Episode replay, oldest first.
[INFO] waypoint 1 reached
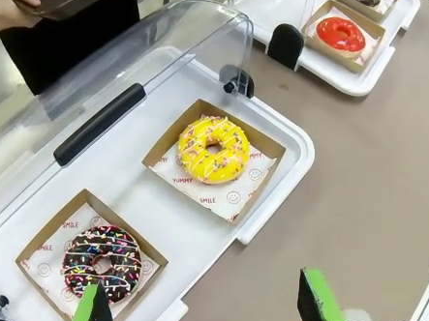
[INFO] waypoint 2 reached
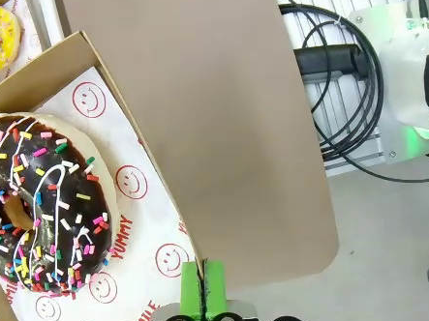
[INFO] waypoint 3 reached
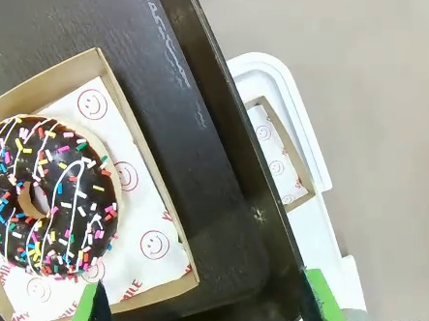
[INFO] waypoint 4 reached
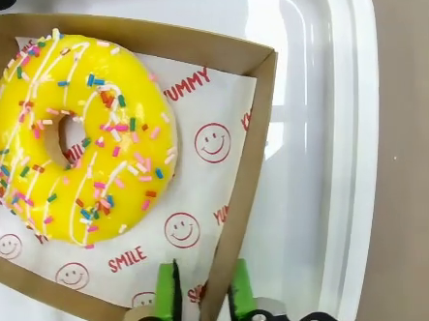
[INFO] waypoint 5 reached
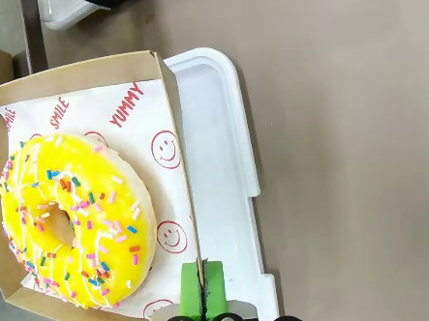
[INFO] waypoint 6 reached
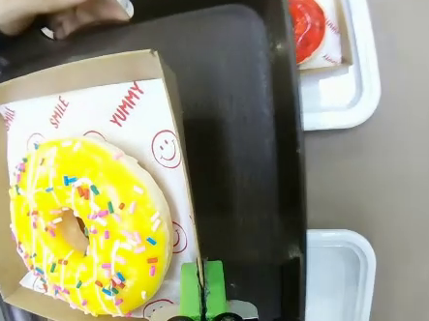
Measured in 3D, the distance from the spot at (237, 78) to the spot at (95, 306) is 14.5 cm.
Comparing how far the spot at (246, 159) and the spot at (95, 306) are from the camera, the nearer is the spot at (95, 306).
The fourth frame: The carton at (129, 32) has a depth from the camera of 13.4 cm.
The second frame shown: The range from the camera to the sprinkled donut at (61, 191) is 13.2 cm.
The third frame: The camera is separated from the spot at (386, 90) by 40.1 cm.
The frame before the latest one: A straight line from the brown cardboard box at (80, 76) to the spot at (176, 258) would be 9.7 cm long.
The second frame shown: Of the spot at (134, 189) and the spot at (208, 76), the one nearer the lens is the spot at (134, 189).
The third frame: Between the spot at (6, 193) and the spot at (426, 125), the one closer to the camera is the spot at (6, 193).
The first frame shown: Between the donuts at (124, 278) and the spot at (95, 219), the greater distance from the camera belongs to the spot at (95, 219).
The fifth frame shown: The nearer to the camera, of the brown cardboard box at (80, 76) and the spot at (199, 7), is the brown cardboard box at (80, 76).
